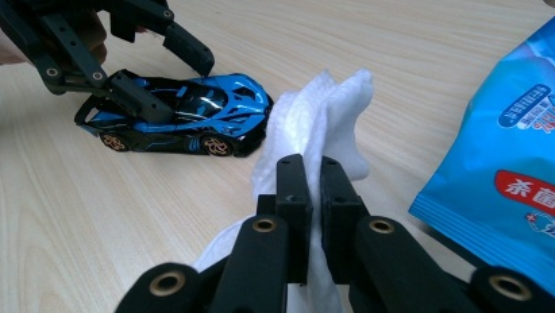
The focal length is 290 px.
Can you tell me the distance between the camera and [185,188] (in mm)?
198

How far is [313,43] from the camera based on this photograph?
0.289 metres

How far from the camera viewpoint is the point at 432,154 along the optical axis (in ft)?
0.587

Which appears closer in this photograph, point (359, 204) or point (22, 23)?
point (359, 204)

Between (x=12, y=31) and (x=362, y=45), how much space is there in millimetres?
254

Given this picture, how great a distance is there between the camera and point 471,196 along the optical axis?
11.9 centimetres

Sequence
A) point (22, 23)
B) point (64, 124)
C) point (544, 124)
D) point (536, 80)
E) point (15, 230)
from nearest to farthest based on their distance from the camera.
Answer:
point (544, 124) → point (536, 80) → point (22, 23) → point (15, 230) → point (64, 124)

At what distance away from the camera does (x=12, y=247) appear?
19.3 cm

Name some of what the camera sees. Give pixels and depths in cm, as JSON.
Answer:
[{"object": "crumpled white wet wipe", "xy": [322, 109], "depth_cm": 12.2}]

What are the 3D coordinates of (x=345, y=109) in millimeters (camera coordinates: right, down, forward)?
(29, -20, 128)

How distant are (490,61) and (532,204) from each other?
165mm

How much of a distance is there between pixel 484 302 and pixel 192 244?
0.487ft

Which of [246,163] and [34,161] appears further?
[34,161]

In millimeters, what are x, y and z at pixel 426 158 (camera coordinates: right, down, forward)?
(90, 1, 178)

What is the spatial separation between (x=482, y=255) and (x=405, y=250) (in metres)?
0.084

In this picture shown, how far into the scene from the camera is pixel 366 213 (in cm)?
7.5

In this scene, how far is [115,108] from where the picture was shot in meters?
0.226

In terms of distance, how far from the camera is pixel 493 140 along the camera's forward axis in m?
0.110
